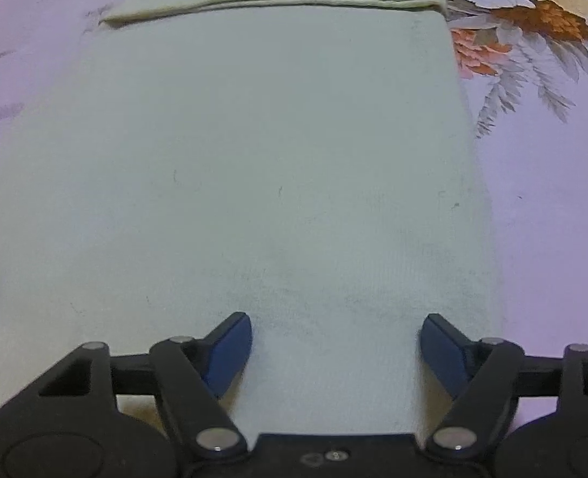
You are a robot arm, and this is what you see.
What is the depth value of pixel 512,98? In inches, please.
9.3 in.

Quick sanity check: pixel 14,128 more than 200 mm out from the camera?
Yes.

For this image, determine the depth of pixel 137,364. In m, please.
0.089 m.

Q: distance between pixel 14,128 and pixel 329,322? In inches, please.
12.2 in.

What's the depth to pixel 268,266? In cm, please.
17.3 cm.

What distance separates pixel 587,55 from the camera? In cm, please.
27.0 cm.

